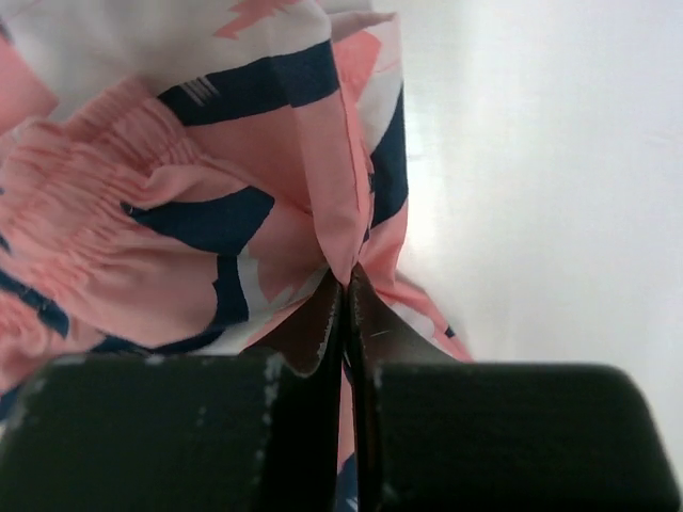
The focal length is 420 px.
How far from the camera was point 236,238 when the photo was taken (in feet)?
0.513

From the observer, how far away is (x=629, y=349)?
18.8 centimetres

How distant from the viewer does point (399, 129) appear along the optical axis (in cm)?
16.0

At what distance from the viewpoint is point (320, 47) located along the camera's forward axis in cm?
14.2

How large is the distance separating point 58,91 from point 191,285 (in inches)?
3.31

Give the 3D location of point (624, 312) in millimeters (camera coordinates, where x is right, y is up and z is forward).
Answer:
(130, -27, 182)

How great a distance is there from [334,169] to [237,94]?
45 mm

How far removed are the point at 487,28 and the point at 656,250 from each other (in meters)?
0.122

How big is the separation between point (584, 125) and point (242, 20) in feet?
0.462

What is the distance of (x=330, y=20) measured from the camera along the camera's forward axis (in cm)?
14.2

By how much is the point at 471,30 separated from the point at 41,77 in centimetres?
15.6

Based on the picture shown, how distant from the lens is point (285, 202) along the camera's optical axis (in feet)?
0.530

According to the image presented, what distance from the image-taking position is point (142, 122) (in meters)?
0.148

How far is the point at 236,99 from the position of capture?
15.0cm

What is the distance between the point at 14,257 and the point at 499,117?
196mm

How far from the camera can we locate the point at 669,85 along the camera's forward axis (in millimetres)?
166

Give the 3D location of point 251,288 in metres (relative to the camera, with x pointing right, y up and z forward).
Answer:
(-0.037, -0.014, 0.162)

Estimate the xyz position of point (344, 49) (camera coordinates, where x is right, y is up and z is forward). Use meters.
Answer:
(0.000, 0.074, 0.145)
